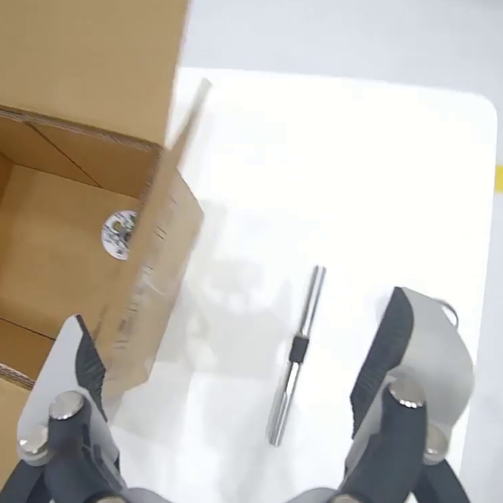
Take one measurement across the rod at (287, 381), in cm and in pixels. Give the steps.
Physical span ≈ 22.4 cm
Edge pixels: (270, 444), (321, 267)
Apparent span = √((321 - 270)² + (444 - 267)²) = 184 px
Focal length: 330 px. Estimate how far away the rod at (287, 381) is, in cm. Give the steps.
Depth = focal length · physical span / apparent span = 330 · 22.4 / 184 = 40.2 cm
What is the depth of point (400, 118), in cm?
42.8
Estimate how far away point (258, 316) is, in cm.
42.0
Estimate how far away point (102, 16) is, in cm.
25.3
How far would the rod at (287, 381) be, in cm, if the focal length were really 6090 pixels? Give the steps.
Depth = focal length · physical span / apparent span = 6090 · 22.4 / 184 = 741.4 cm
